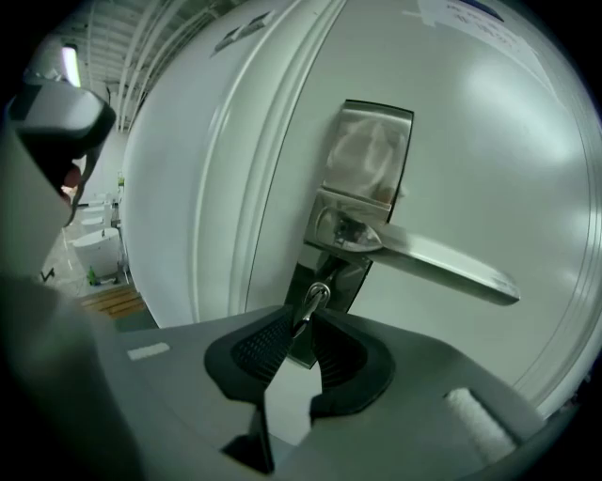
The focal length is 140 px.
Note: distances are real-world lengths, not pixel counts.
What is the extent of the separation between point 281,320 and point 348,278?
65mm

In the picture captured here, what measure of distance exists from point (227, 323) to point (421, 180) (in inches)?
6.66

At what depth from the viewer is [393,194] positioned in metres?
0.095

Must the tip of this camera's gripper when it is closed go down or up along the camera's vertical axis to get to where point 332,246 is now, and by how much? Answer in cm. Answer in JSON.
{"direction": "up", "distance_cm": 4.6}

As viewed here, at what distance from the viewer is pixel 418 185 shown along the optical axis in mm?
92

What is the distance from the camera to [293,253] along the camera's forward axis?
14.6 cm

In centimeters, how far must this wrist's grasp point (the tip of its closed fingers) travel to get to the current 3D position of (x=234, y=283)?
11.7

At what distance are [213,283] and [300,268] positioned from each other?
0.491 ft

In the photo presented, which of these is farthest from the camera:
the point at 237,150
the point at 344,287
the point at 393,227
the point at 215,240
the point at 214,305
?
the point at 214,305

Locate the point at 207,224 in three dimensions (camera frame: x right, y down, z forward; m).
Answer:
(-0.130, -0.018, 0.174)

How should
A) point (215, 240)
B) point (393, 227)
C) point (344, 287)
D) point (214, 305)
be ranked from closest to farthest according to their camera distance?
point (393, 227) < point (344, 287) < point (215, 240) < point (214, 305)

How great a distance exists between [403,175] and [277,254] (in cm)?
14.2

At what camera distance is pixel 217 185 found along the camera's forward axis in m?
0.161

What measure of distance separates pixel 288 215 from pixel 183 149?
306mm

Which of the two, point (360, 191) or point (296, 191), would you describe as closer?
point (360, 191)

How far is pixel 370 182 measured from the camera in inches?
3.97

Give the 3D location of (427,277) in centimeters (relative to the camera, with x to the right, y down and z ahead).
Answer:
(10.8, 3.4, 9.7)

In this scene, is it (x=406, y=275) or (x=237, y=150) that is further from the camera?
(x=237, y=150)

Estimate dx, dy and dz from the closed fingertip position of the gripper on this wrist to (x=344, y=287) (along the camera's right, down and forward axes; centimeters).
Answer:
(4.5, -0.9, 1.2)

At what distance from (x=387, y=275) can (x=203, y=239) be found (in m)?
0.227

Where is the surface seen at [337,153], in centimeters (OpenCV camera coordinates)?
(3.0, -7.3, 10.9)

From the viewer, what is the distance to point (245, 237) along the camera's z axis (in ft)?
0.544

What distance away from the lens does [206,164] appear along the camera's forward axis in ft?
0.511

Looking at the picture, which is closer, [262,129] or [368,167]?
[368,167]

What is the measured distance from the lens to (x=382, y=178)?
9.7cm

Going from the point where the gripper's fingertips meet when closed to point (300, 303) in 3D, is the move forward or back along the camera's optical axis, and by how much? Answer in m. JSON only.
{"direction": "forward", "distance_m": 0.036}

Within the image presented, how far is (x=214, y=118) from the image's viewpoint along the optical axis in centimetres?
14.1
